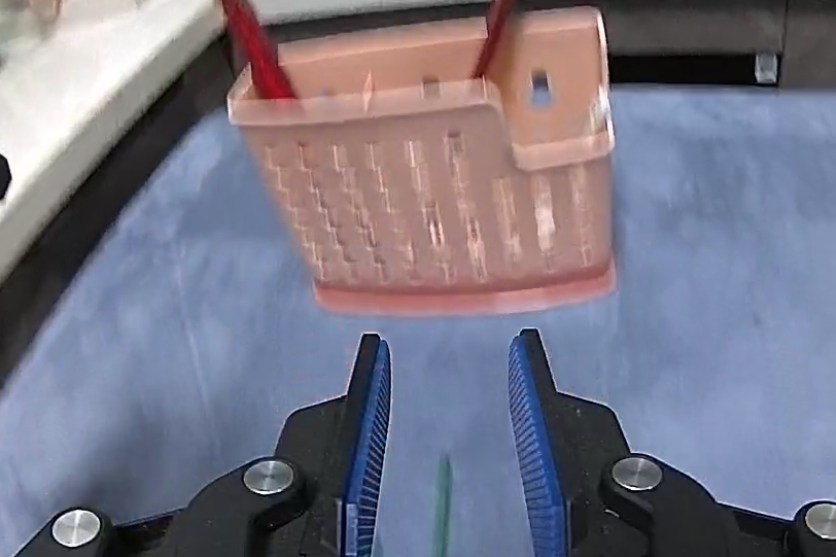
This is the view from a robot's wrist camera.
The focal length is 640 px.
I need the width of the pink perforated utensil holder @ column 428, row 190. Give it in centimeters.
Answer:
17.6 cm
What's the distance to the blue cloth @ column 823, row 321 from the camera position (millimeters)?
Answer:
310 mm
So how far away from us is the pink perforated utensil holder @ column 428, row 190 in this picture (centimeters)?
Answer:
31.5 cm
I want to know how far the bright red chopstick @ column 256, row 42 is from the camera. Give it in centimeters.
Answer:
33.1 cm
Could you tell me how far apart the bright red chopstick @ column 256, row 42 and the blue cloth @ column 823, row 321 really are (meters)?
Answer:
0.351 m
